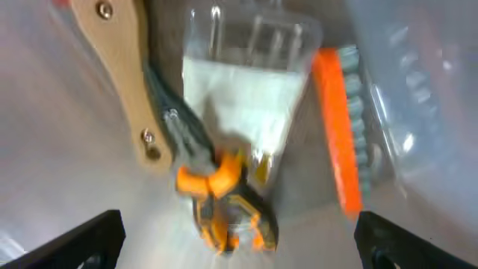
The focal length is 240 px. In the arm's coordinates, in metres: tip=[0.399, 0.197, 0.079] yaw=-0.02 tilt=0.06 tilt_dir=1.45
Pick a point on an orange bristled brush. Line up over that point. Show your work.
Orange bristled brush: pixel (337, 128)
Going straight down, the gripper lands at: (236, 172)
Offset right in the picture ≈ 0.064 m
Offset up in the picture ≈ 0.015 m
Picture right, in the arm's axes = (cos(yaw), sin(yaw)) = (cos(-0.02), sin(-0.02)) = (1.000, -0.020)
Picture up, in the arm's axes = (-sin(yaw), cos(yaw)) = (0.020, 1.000)
Move = offset right × picture right + offset up × picture up = 0.064 × (1.000, -0.020) + 0.015 × (0.020, 1.000) = (0.064, 0.014) m
Target = tip + move = (0.399, 0.197) + (0.064, 0.014) = (0.463, 0.211) m
Length of the move = √(0.064² + 0.014²) = 0.066 m
Lined up before moving (within 0.02 m)? 0.066 ≥ 0.02, so no
